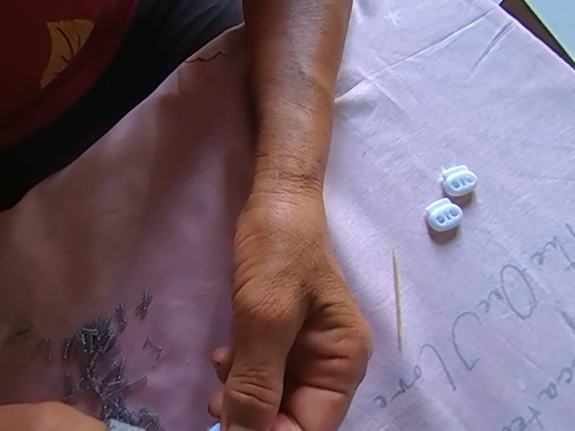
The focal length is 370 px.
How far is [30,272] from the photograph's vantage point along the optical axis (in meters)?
0.21

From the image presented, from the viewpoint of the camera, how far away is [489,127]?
27.3 cm

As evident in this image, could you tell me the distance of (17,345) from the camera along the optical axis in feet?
0.67

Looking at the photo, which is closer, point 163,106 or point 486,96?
point 163,106

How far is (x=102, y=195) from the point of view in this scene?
23.4 centimetres

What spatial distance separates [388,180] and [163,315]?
0.559ft

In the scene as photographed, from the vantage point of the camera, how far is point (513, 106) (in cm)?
28.1

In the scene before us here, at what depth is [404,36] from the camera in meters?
0.28

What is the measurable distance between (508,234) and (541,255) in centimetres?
2.3

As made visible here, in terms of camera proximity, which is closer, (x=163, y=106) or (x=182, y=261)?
(x=182, y=261)

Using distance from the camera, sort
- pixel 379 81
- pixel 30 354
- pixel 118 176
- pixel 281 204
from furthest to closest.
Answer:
1. pixel 379 81
2. pixel 118 176
3. pixel 30 354
4. pixel 281 204

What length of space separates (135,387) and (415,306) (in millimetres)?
175

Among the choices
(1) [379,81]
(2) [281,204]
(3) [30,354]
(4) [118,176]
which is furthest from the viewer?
(1) [379,81]

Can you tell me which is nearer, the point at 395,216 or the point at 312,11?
the point at 312,11

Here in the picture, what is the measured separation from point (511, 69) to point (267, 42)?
0.623 ft

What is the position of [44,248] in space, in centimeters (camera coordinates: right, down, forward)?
(-15.3, 2.1, 21.9)

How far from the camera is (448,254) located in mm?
247

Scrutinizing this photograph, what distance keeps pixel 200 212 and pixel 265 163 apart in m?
0.07

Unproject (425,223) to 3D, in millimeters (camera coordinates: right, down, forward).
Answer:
(89, 6, 249)

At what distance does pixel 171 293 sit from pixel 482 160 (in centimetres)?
22.8

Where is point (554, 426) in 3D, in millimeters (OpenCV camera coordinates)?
(152, 121, 225)

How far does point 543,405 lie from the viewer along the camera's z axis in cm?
22.8

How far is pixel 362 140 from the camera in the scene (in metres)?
0.26
